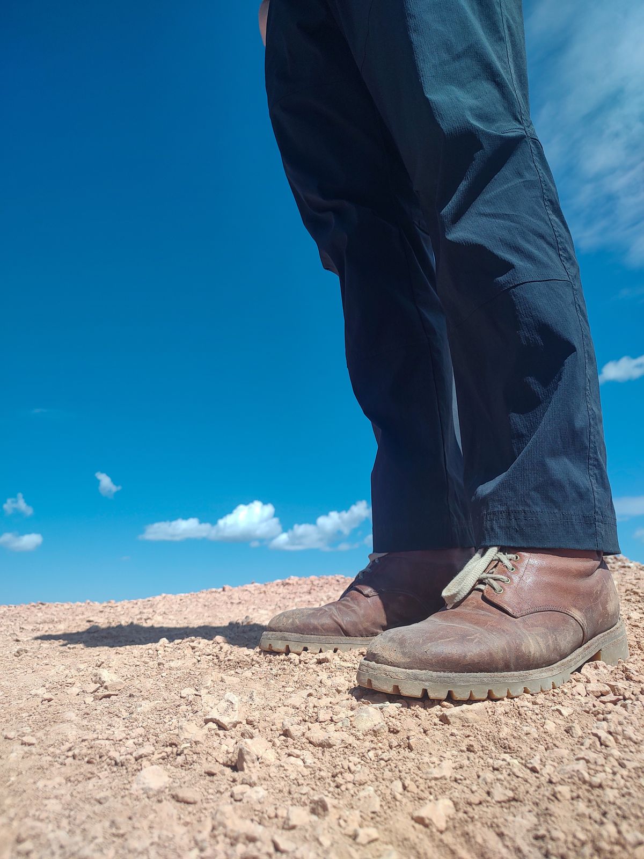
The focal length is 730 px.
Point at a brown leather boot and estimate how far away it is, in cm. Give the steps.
Pixel: (505, 629)
Opposite edges: (358, 678), (616, 590)
Apparent size = √((616 − 358)² + (678 − 590)²) = 273 px
Real size ≈ 28.1 cm
Depth = focal length × real size / apparent size = 730 × 28.1 / 273 = 75.1 cm
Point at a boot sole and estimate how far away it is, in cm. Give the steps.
Pixel: (492, 682)
Opposite edges: (360, 685), (626, 656)
Apparent size = √((626 − 360)² + (685 − 656)²) = 268 px
Real size ≈ 25.9 cm
Depth = focal length × real size / apparent size = 730 × 25.9 / 268 = 70.5 cm
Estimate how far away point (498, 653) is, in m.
0.712
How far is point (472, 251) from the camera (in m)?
0.816
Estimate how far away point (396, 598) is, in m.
0.997
